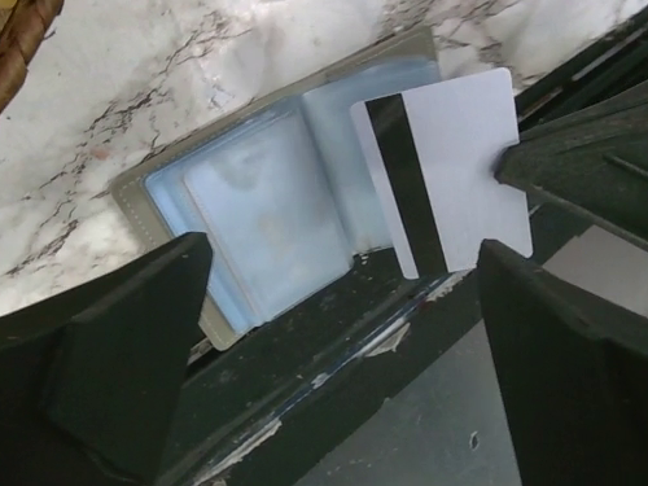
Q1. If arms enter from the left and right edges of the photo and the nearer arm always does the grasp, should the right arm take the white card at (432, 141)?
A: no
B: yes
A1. B

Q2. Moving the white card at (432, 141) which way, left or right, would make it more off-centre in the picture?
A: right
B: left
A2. A

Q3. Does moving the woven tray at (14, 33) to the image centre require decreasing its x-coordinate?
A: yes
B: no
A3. B

